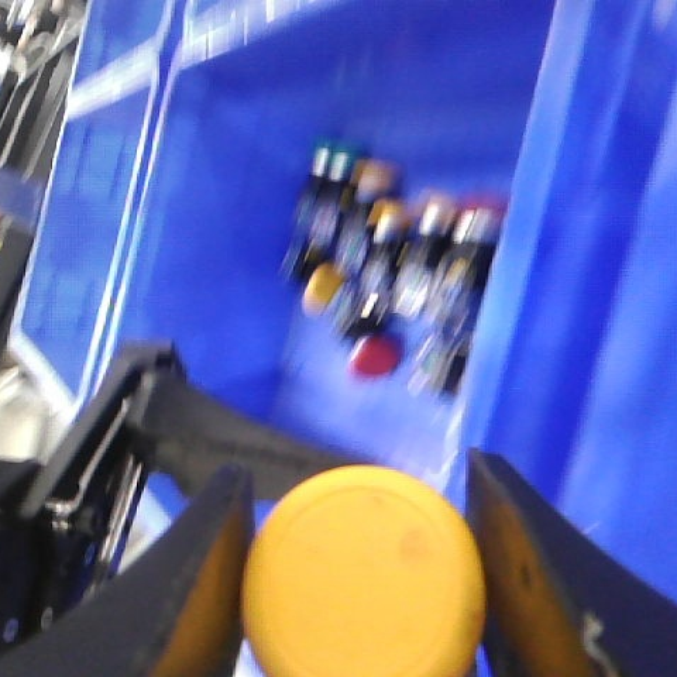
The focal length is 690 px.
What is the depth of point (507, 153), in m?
0.445
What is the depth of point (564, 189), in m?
0.230
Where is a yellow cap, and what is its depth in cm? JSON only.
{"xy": [366, 571], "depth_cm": 9.3}
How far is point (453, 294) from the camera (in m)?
0.433
